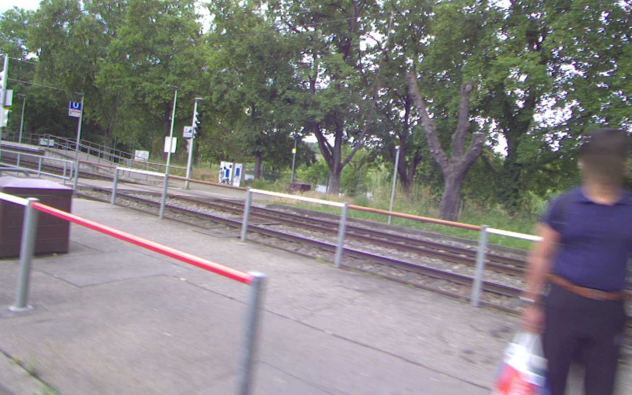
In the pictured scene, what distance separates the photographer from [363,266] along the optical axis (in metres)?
8.57

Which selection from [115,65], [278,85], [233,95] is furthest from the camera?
[115,65]

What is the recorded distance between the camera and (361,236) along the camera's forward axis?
1309 centimetres

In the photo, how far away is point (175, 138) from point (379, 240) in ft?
77.4

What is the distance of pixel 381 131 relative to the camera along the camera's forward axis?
26047mm

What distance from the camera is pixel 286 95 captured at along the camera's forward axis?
63.7 feet

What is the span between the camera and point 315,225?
48.0 ft

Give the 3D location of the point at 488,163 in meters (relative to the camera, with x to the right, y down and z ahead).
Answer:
(8.09, -1.54, 20.15)

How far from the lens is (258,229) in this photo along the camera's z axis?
441 inches

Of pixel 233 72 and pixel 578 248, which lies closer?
pixel 578 248

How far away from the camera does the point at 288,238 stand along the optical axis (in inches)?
414

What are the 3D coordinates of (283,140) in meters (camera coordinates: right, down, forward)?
(-1.92, -3.30, 27.01)

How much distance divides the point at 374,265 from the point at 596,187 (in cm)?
669

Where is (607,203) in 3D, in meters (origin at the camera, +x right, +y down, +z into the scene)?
(1.45, 0.03, 2.09)

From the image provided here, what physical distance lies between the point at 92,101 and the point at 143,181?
1749 centimetres

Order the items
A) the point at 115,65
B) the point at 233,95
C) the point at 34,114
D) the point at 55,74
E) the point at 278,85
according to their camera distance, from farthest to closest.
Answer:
1. the point at 34,114
2. the point at 55,74
3. the point at 115,65
4. the point at 233,95
5. the point at 278,85

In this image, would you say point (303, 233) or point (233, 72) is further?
point (233, 72)

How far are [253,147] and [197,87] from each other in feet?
17.5

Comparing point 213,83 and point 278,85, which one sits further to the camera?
point 213,83

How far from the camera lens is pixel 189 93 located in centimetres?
2820

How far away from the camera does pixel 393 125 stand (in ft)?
92.7

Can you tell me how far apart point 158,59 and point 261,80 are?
36.7ft

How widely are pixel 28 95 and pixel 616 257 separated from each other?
174 ft
